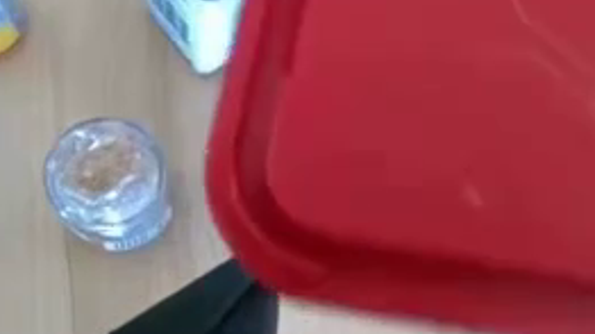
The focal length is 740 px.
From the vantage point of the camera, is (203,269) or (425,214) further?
(203,269)

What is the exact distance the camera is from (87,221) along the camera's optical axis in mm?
249

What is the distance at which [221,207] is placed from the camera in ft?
0.19

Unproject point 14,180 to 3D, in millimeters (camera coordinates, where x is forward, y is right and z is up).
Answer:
(299, -108, -5)

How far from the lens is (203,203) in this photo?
1.006 ft

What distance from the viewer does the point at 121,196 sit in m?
0.25

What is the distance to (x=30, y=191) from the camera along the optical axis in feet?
0.98

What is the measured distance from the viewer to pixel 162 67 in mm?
319

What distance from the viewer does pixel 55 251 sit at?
0.29m

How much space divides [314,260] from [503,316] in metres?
0.02

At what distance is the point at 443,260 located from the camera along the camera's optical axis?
5.5 cm

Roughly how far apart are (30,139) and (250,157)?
266mm

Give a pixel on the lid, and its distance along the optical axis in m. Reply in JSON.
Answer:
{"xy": [339, 262], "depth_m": 0.057}

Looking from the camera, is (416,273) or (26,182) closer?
(416,273)

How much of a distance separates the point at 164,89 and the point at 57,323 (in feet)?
0.33

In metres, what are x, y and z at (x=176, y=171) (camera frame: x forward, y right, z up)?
(0.309, -0.049, -0.002)
